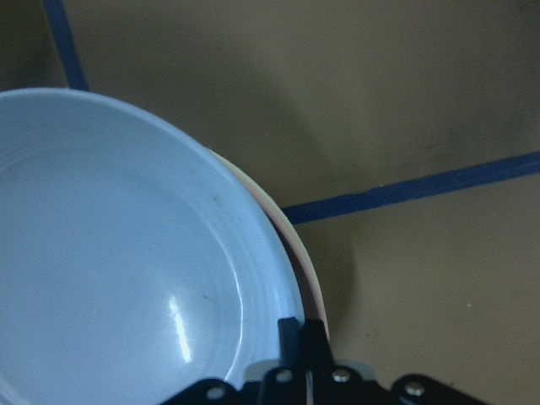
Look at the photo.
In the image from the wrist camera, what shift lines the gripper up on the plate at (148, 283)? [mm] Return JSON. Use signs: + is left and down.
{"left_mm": 74, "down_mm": -13}
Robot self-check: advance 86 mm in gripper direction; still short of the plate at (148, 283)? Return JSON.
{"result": false}
